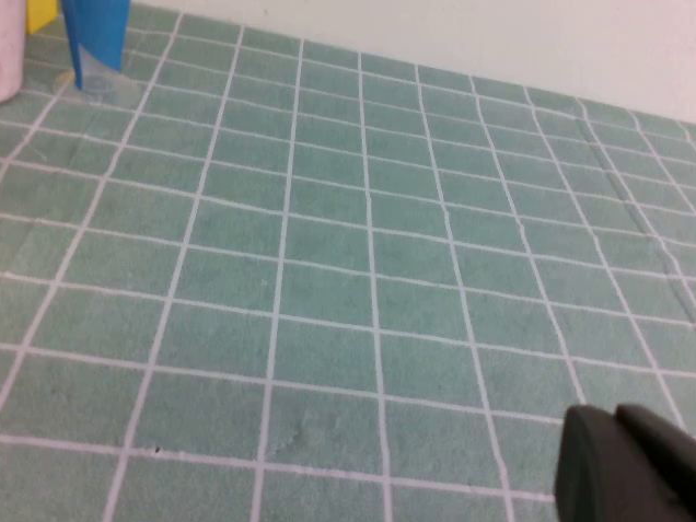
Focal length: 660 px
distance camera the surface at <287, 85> The surface at <287, 85> sits about 0.50 m away.
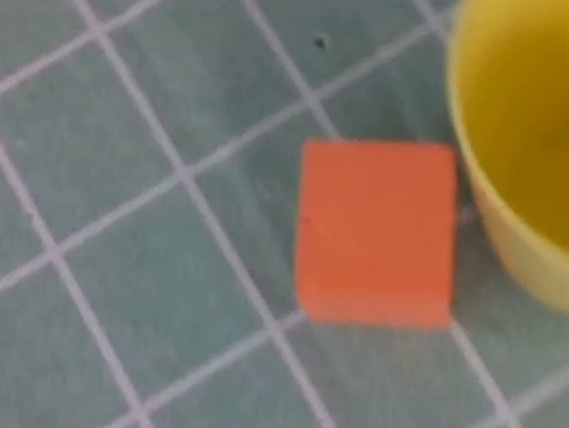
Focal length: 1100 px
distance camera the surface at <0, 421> The surface at <0, 421> sits about 0.29 m away.
